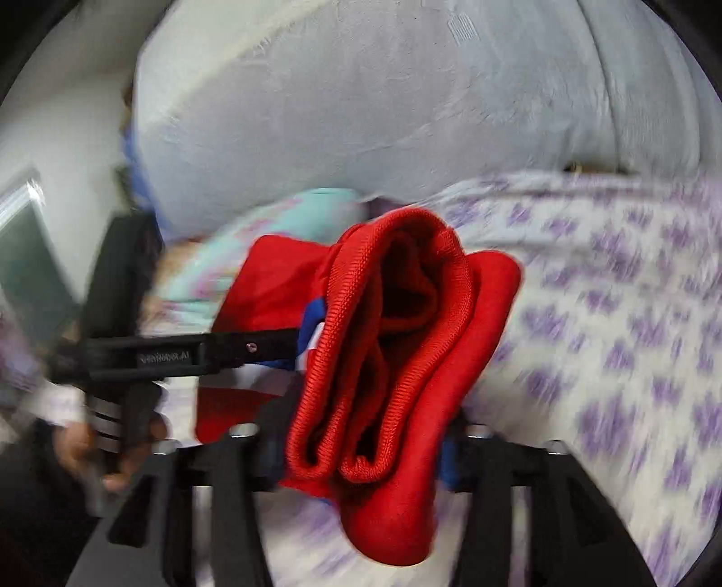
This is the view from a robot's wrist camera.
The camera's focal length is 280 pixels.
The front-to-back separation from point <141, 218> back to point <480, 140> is 0.305 m.
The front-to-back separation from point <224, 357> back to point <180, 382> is 0.279 m.
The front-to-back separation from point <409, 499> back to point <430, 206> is 0.464 m.
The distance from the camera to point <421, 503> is 0.075 m.
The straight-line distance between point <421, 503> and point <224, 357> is 0.106 m.
